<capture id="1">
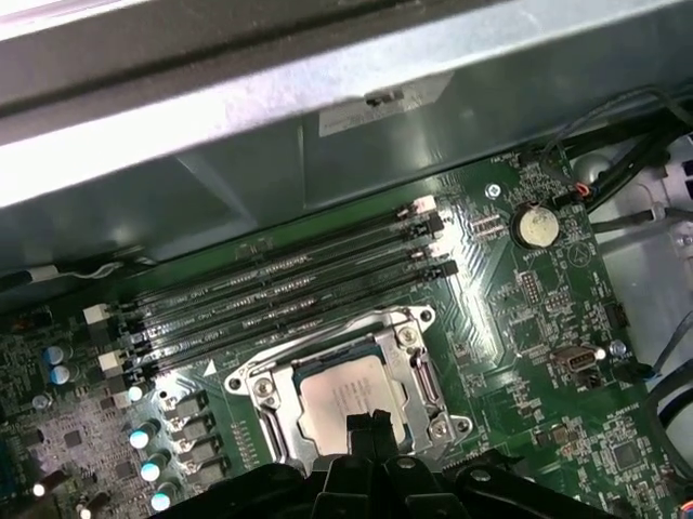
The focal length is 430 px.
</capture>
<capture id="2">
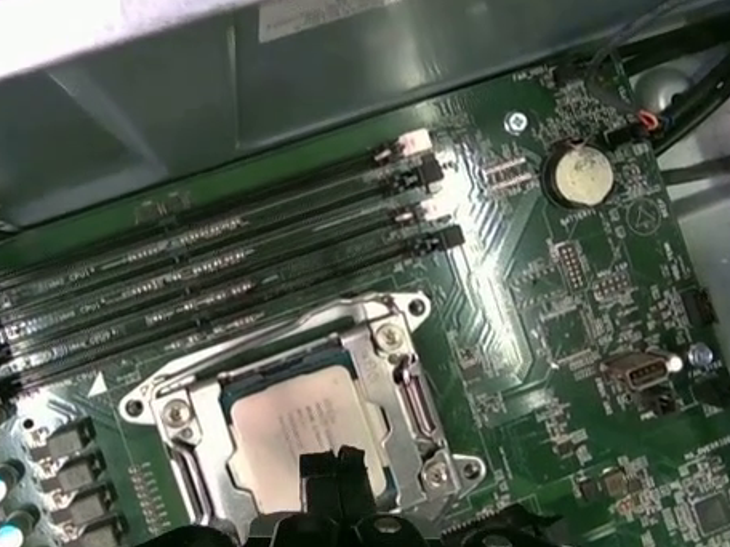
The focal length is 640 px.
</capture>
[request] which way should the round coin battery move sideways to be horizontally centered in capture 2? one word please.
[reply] left
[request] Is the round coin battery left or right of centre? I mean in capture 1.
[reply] right
